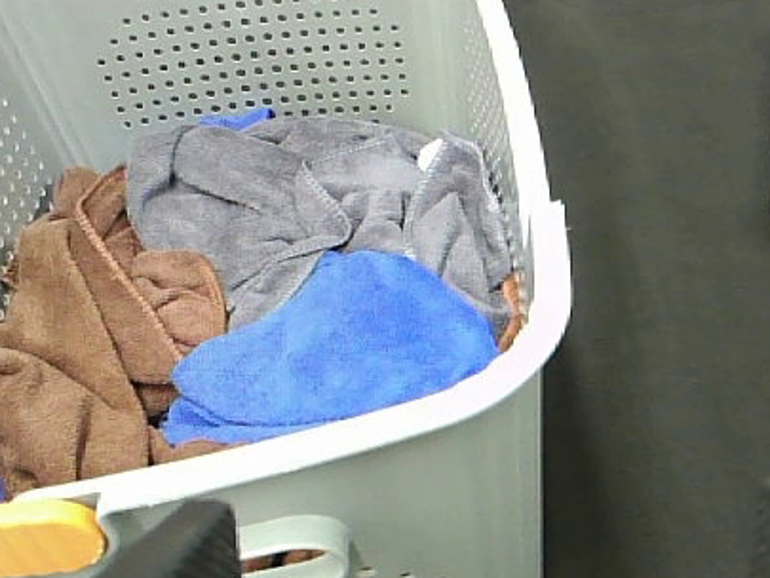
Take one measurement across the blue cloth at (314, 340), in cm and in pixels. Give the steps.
Real size ≈ 13.7 cm
Endpoints: (174, 381), (465, 298)
Size in pixels = √((465 - 174)² + (381 - 298)²) = 303 px
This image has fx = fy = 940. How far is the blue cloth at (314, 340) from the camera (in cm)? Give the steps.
Distance from the camera = focal length · real size / size in pixels = 940 · 13.7 / 303 = 42.5 cm
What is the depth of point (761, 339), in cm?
48.1
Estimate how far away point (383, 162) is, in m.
0.521
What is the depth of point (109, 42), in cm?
52.2
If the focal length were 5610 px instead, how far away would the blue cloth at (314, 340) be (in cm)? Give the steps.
Distance from the camera = focal length · real size / size in pixels = 5610 · 13.7 / 303 = 253.7 cm
